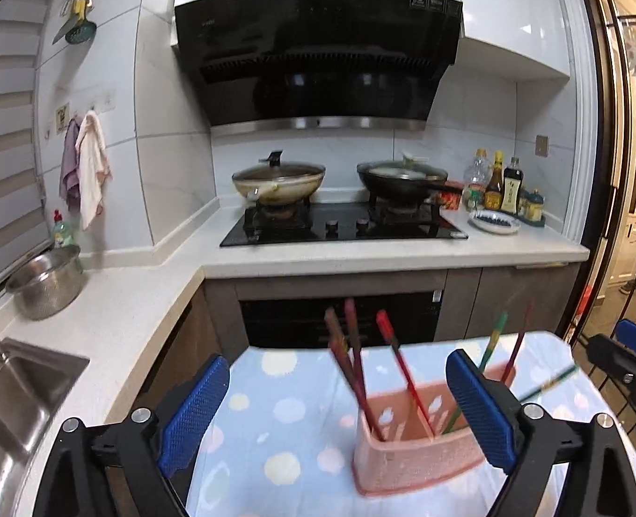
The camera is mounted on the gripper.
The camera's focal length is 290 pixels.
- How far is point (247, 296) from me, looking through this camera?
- 77.1 centimeters
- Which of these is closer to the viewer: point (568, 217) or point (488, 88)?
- point (568, 217)
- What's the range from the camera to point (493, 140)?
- 111.8 centimeters
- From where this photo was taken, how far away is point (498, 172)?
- 99.6 centimeters
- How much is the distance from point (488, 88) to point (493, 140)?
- 26.2 centimeters
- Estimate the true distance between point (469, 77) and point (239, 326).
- 139.7 centimeters
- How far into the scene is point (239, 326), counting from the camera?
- 81.7 centimeters
